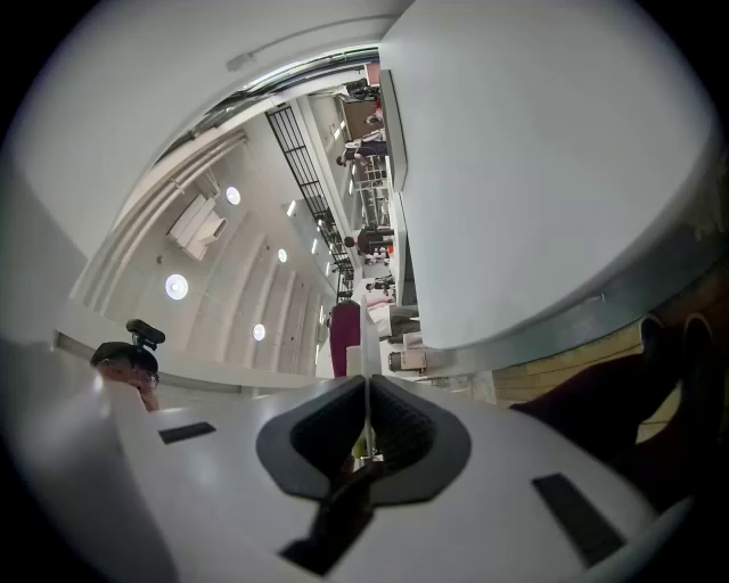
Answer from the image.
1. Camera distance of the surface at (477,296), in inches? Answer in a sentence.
Relative to the camera, the surface at (477,296) sits at a depth of 6.8 in.
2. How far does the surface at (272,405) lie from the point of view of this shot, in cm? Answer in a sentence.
The surface at (272,405) lies at roughly 6.2 cm from the camera.
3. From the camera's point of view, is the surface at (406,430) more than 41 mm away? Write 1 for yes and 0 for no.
1
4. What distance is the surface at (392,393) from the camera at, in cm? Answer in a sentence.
The surface at (392,393) appears at a camera distance of 8.2 cm.
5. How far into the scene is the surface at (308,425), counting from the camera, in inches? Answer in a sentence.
The surface at (308,425) sits 2.2 in from the camera.
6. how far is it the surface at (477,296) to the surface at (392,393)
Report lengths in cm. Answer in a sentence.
The segment joining the surface at (477,296) and the surface at (392,393) has a length of 14.9 cm.
